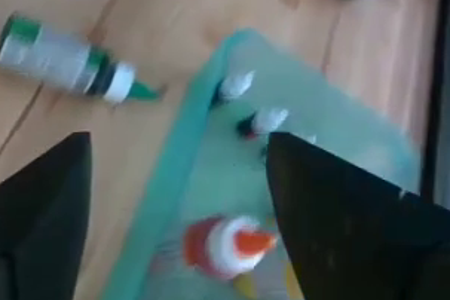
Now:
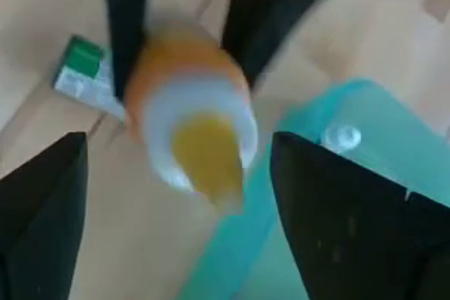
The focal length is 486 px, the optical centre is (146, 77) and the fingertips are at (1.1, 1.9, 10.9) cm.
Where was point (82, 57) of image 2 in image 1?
[22, 23]
